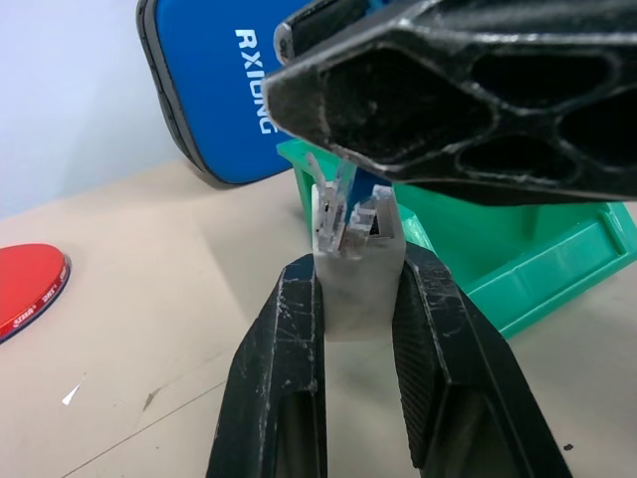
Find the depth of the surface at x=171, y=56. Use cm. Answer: 32.1cm.
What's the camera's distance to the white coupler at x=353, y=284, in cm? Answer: 7.8cm.
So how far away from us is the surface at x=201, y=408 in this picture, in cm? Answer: 18.8cm.
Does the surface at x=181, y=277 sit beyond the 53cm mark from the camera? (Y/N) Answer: N.
